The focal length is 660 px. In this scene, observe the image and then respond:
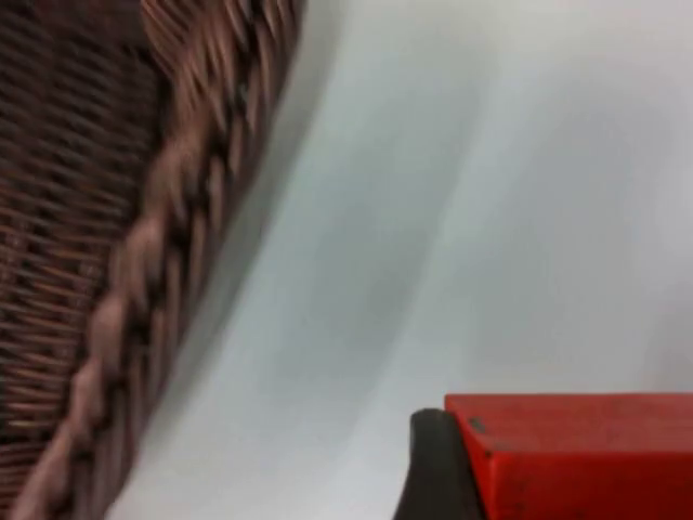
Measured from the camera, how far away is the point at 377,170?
0.782ft

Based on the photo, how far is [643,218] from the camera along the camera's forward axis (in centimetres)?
23.3

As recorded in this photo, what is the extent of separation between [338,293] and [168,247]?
7.6 centimetres

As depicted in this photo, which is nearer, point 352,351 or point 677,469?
point 677,469

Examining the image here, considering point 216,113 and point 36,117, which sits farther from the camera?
point 36,117

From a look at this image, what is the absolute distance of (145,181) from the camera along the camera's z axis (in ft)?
0.727

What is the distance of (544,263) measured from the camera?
23.1 centimetres

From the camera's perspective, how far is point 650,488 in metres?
0.084

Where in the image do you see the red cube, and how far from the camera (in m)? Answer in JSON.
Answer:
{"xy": [585, 454], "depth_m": 0.086}

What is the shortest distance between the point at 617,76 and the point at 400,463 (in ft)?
0.518

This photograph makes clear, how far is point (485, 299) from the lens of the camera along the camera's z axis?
0.230 meters

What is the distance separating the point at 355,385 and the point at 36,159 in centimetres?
13.2

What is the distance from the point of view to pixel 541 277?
0.231 m

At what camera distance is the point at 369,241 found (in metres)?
0.235

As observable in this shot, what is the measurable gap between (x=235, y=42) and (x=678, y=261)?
0.164 meters

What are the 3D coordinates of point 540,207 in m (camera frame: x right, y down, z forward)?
(0.069, -0.025, 0.234)

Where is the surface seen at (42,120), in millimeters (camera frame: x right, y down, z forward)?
(-102, -54, 225)
